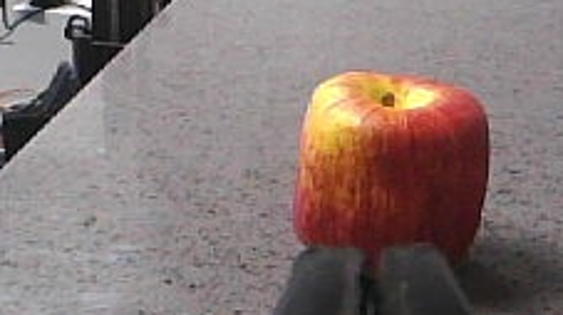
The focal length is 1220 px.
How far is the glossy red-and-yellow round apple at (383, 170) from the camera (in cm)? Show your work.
Actual size ≈ 6.3 cm
Edge pixels: (297, 162), (488, 180)
Size in the image = √((488 - 297)² + (180 - 162)²) = 192 px
Depth = focal length × actual size / size in the image = 1220 × 6.3 / 192 = 40.0 cm
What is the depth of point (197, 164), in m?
0.519
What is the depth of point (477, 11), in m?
0.768
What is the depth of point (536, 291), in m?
0.414
